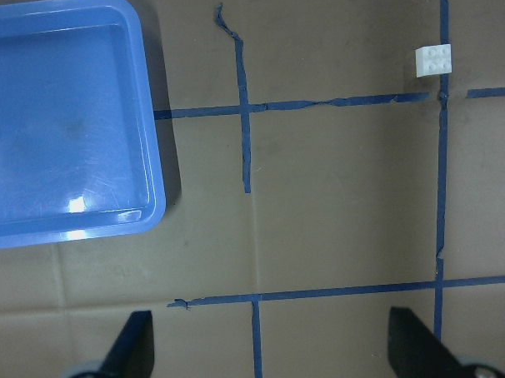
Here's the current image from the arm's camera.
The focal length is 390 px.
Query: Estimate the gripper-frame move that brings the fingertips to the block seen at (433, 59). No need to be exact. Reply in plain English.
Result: That's 203 mm right, 159 mm up and 290 mm forward.
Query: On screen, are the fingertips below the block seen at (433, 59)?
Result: Yes.
